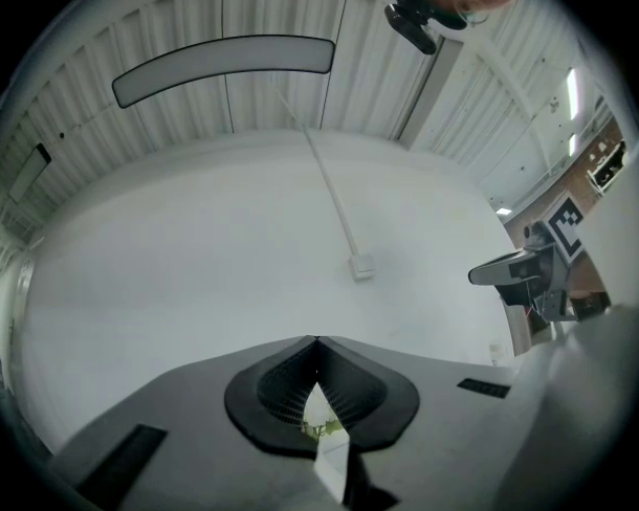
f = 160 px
Is the spot at (233,212) nearer the camera than the spot at (318,311), or is it the reverse? Reply in plain English.
In this photo, of the spot at (233,212) and the spot at (318,311), the one closer to the camera is the spot at (318,311).
Tell me how far into the scene the spot at (262,121) sits, measured from the camera. Reply in plain English.
The distance between the lens and the spot at (262,121) is 100.0 centimeters.
What's farther from the viewpoint: the spot at (196,147) or the spot at (333,246)? Reply in plain English.
Of the spot at (196,147) and the spot at (333,246), the one sitting further away is the spot at (196,147).
Is the spot at (326,148) less than 41 centimeters out from the lens?
no
How far is the spot at (345,210) from me, looking through this camera? Reply in plain English.
From the viewpoint of this photo, the spot at (345,210) is 73.9 centimeters away.
